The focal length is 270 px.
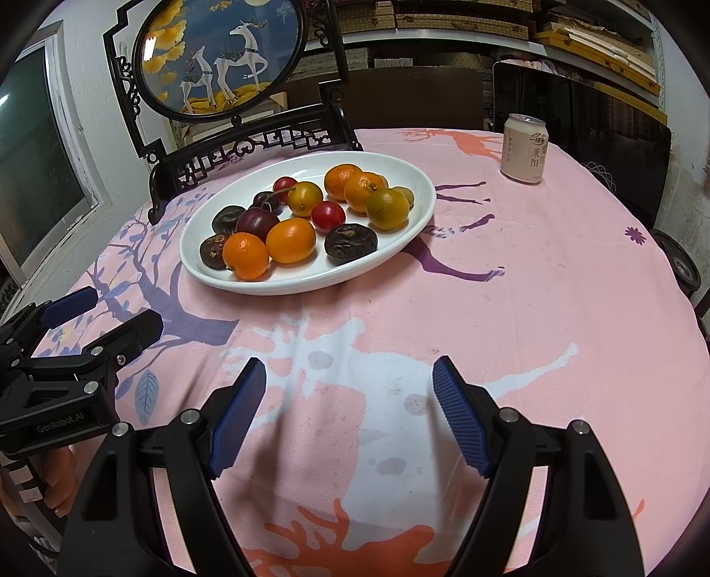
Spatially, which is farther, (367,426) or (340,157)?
(340,157)

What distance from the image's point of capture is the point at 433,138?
442 millimetres

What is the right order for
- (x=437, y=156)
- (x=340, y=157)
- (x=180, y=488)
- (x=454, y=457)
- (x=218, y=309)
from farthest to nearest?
(x=437, y=156) > (x=340, y=157) > (x=218, y=309) > (x=454, y=457) > (x=180, y=488)

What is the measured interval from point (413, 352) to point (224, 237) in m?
0.184

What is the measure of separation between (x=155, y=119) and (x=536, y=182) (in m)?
1.601

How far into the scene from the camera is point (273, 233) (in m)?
0.205

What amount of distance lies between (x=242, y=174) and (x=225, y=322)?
34.2cm

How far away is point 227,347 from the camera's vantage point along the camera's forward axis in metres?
0.180

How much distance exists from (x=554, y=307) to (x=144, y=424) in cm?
31.4

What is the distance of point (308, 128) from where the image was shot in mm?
417

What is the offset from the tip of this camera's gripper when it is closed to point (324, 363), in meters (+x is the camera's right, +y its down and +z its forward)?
(-0.018, 0.009, 0.034)

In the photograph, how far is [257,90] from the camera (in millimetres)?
347

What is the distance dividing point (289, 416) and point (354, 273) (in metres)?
0.098

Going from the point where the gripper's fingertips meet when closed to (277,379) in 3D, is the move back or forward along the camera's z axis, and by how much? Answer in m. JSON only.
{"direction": "forward", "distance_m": 0.030}

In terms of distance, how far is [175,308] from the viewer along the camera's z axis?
215mm

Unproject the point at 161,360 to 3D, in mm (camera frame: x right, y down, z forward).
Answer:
(-154, 57, 176)

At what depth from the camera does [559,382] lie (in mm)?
125

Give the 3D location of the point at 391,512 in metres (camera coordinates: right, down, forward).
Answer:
(0.019, 0.107, 0.097)

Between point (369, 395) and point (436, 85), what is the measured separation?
112.3cm

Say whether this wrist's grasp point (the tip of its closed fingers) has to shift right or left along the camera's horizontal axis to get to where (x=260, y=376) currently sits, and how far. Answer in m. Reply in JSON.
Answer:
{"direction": "left", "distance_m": 0.041}

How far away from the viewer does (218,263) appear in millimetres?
217

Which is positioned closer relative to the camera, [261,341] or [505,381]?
[505,381]

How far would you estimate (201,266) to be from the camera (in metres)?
0.215

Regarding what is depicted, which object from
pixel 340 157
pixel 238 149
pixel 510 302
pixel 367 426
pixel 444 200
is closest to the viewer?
pixel 367 426

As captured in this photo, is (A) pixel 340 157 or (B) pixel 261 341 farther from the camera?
(A) pixel 340 157

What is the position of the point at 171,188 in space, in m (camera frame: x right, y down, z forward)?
(-0.351, -0.197, 0.421)

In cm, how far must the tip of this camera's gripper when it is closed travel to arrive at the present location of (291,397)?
5.0
